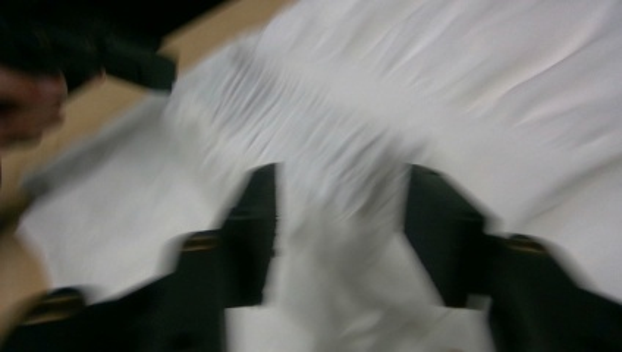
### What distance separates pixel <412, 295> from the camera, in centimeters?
About 16.3 cm.

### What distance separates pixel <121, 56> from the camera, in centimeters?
About 20.3 cm.

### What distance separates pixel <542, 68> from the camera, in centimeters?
About 24.1 cm.

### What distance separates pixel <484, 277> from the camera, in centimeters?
About 7.2 cm.

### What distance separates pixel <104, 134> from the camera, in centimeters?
About 33.5 cm.

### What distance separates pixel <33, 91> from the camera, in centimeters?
About 20.6 cm.

